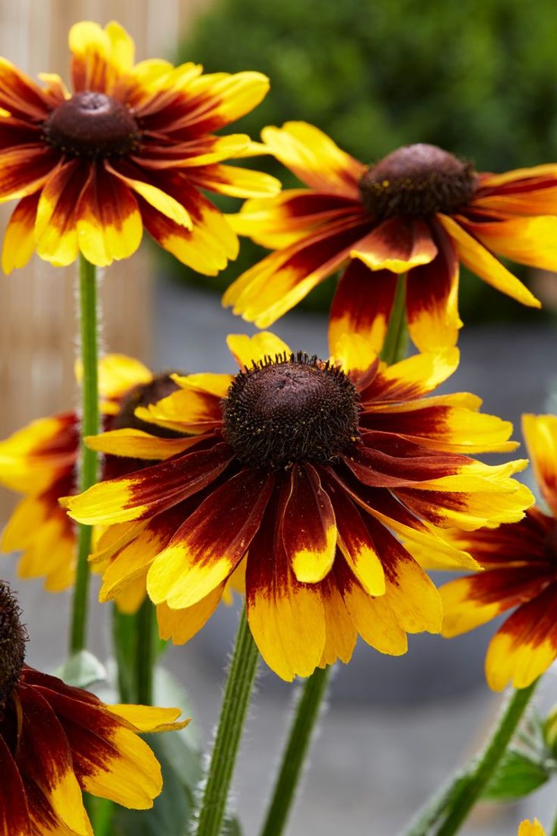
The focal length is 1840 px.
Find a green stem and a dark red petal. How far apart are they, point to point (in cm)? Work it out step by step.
Green stem: pixel (87, 452), depth ≈ 36.8 cm
Dark red petal: pixel (434, 297), depth ≈ 37.2 cm
Offset across the image ≈ 7.6 cm
Depth offset = 37.2 − 36.8 = 0.4 cm
Total distance = √(offset across the image² + depth offset²) = √(7.6² + 0.4²) = 7.6 cm
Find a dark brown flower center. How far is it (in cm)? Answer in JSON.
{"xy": [290, 411], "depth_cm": 32.3}
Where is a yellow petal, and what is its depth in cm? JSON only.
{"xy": [487, 264], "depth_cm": 37.2}
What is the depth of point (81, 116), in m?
0.384
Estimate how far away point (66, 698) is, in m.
0.315
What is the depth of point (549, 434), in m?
0.375
